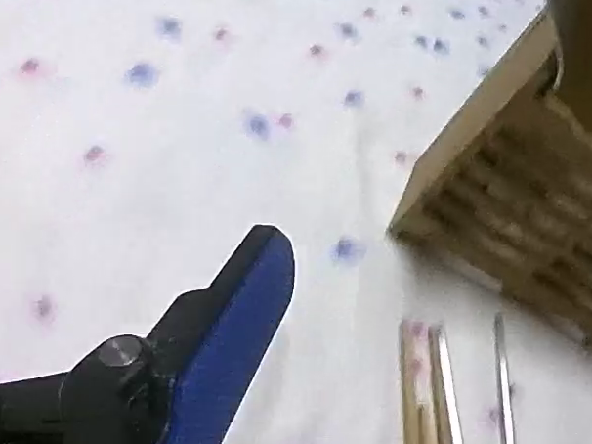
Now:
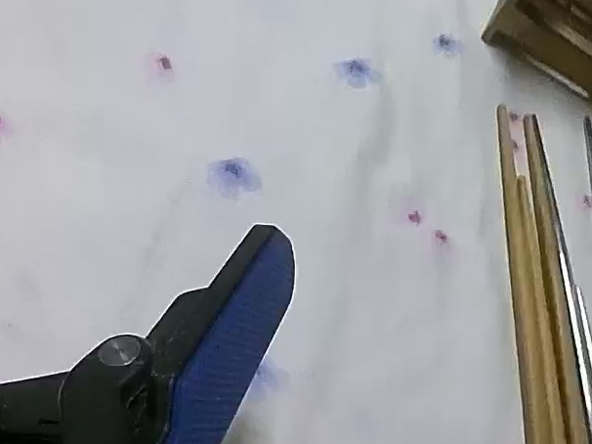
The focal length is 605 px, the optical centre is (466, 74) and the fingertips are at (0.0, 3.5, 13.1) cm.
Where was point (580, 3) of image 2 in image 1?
[495, 211]
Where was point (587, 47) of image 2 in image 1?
[501, 250]
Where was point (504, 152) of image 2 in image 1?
[405, 378]
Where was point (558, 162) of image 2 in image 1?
[463, 378]
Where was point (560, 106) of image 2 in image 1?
[469, 306]
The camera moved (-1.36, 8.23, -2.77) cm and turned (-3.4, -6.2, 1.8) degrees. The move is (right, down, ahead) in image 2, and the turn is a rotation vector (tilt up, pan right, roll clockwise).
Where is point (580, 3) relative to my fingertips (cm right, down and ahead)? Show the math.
In image 1: (495, 211)
Lens distortion: small
Without the rotation = (495, 211) rotated by (3.4, 6.2, -1.8) degrees = (564, 173)
Parallax in y = 173 − 3 = 170 px
Pixels from centre = 173 − 74 = 99 px
Depth = (focal length × move down − pixels from centre × move ahead) / parallax = (605 × 8.23 − 99 × (-2.77)) / 170 = (4979.15 − (-274.23)) / 170 = 5253.38 / 170 = 30.9 cm
Right of the camera ≈ 6.0 cm
Down from the camera ≈ -3.7 cm
Offset = (right, down, depth) − fingertips = (6.0, -3.7, 30.9) − (0.0, 3.5, 13.1) = (6.0, -7.2, 17.8) cm
If I closed now, would that point be between the fingertips? no
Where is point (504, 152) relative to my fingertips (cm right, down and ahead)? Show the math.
In image 1: (405, 378)
Lens distortion: too large to triangulate
Depth by eye ≈ 27.6 cm
Right of the camera = (x − centre x) × depth / focal length = (504 − 466) × 27.6 / 605 = 1.7 cm
Down from the camera = (y − centre y) × depth / focal length = (152 − 74) × 27.6 / 605 = 3.6 cm
Offset = (right, down, depth) − fingertips = (1.7, 3.6, 27.6) − (0.0, 3.5, 13.1) = (1.7, 0.1, 14.5) cm
If I closed now, would that point be between the fingertips? no
